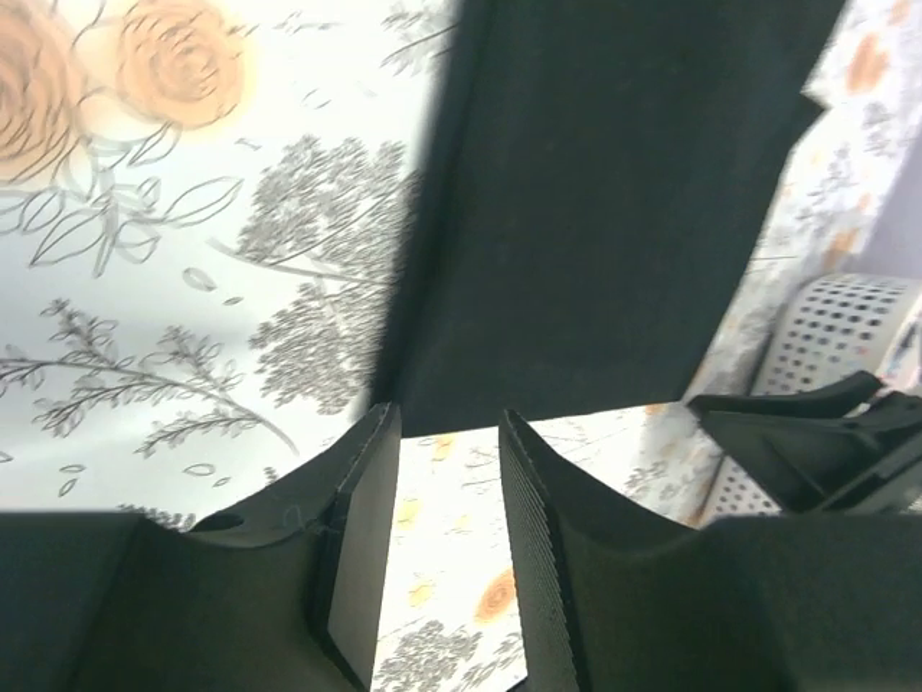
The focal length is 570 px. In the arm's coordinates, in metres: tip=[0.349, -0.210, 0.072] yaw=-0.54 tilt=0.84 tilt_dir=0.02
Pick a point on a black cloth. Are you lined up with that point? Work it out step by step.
Black cloth: pixel (615, 136)
Where the gripper would land if lowered straight down: (332, 350)
Error right in the picture ≈ 0.128 m
Error up in the picture ≈ 0.058 m
Picture right, in the arm's axes = (cos(yaw), sin(yaw)) = (cos(-0.54), sin(-0.54)) = (0.858, -0.514)
Picture up, in the arm's axes = (-sin(yaw), cos(yaw)) = (0.514, 0.858)
Move = error right * picture right + error up * picture up = 0.128 * (0.858, -0.514) + 0.058 * (0.514, 0.858) = (0.140, -0.016) m
Target = tip + move = (0.349, -0.210) + (0.140, -0.016) = (0.489, -0.226) m
Distance to move = sqrt(0.140^2 + (-0.016)^2) = 0.141 m
Lined up (within 0.02 m)? 0.141 >= 0.02, so no
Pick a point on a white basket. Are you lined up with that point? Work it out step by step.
White basket: pixel (846, 325)
Where the gripper would land if lowered straight down: (332, 350)
Error right in the picture ≈ 0.412 m
Error up in the picture ≈ -0.094 m, ignoring height (the point only appears above the landing spot because of the viewpoint)
Picture right, in the arm's axes = (cos(yaw), sin(yaw)) = (cos(-0.54), sin(-0.54)) = (0.858, -0.514)
Picture up, in the arm's axes = (-sin(yaw), cos(yaw)) = (0.514, 0.858)
Move = error right * picture right + error up * picture up = 0.412 * (0.858, -0.514) + (-0.094) * (0.514, 0.858) = (0.305, -0.292) m
Target = tip + move = (0.349, -0.210) + (0.305, -0.292) = (0.654, -0.502) m
Distance to move = sqrt(0.305^2 + (-0.292)^2) = 0.422 m
Lined up (within 0.02 m)? 0.422 >= 0.02, so no
